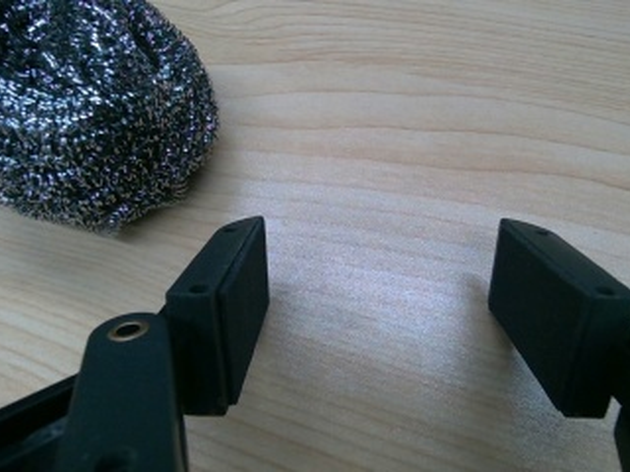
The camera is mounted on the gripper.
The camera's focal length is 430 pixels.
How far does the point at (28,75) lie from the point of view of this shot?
0.090 m.
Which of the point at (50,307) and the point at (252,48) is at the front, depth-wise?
The point at (50,307).
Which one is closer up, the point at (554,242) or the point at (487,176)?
The point at (554,242).
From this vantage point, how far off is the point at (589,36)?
0.152 m.
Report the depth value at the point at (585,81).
0.140 m.
